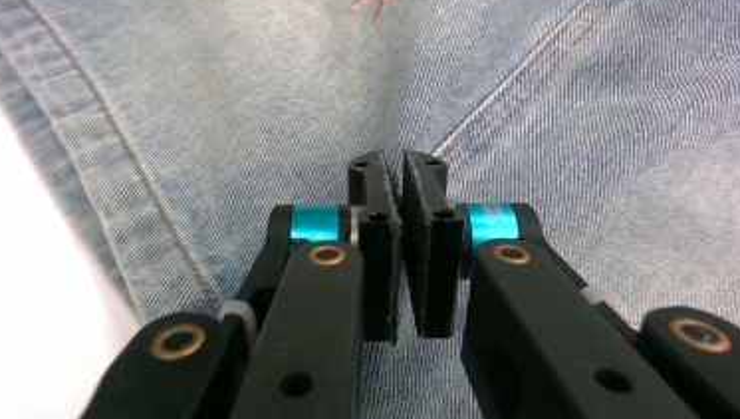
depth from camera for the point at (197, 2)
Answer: about 16.2 centimeters
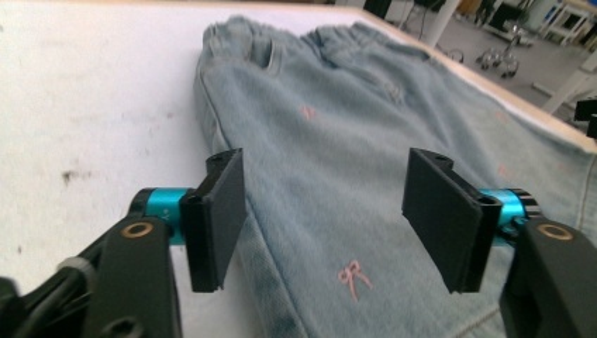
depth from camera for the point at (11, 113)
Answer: about 18.2 centimeters
